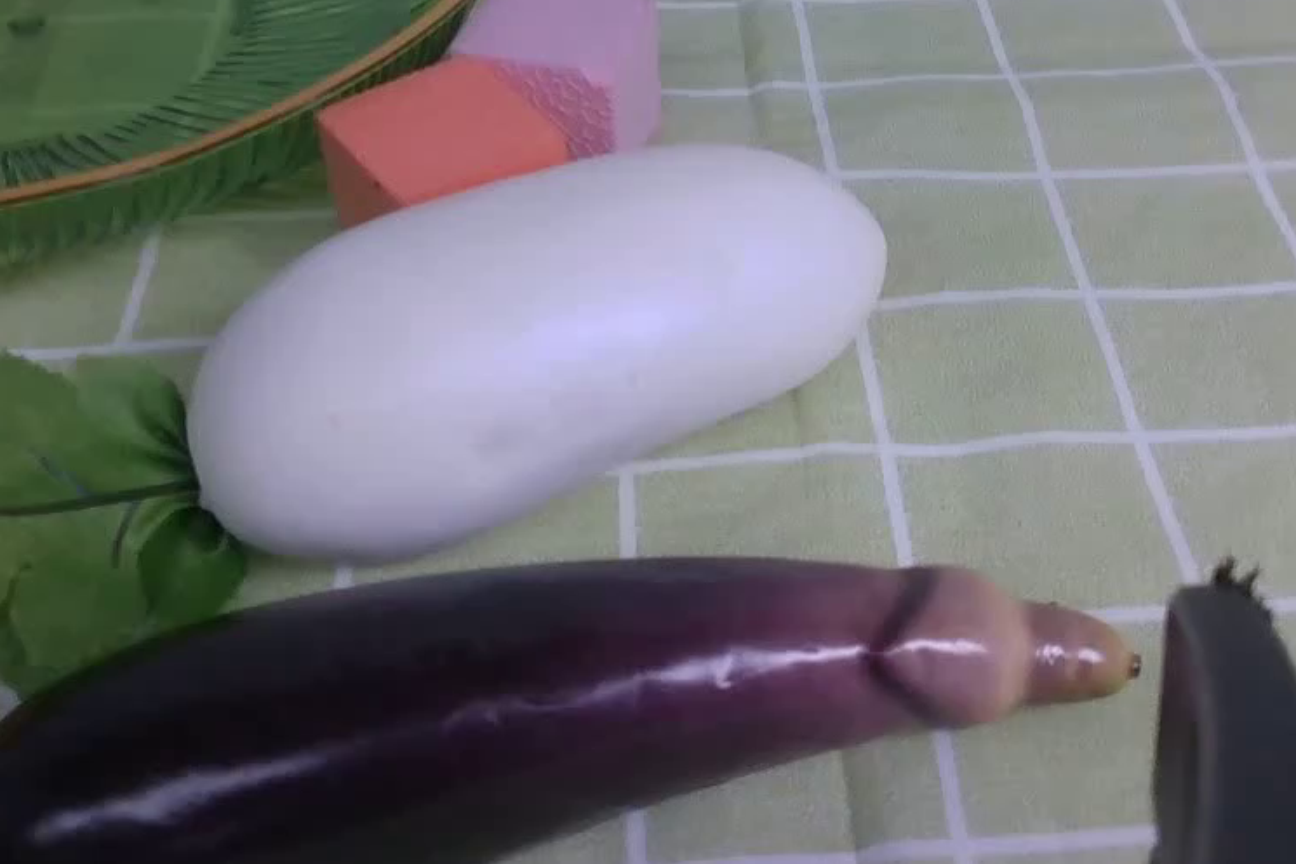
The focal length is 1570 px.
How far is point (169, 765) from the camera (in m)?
0.199
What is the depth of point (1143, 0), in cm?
40.7
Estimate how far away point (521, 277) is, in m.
0.262
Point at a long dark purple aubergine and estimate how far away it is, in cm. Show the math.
Pixel: (307, 757)
Opposite edges: (492, 570), (548, 839)
Span in the image = sqrt((548 - 492)**2 + (839 - 570)**2) = 275 px
Real span ~ 3.9 cm
Distance from the camera = focal length * real span / span in the image = 1570 * 3.9 / 275 = 22.3 cm
